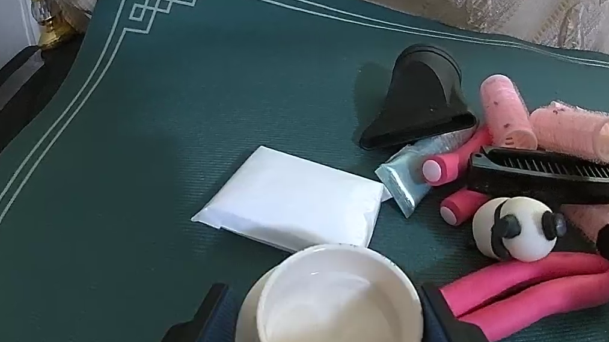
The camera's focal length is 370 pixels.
direction to move the white tissue pack seen at column 283, row 200 to reach the pink hair roller seen at column 507, row 116, left or right: right
the on-screen vertical direction for getting the white tissue pack seen at column 283, row 200 to the pink hair roller seen at column 507, row 116 is up
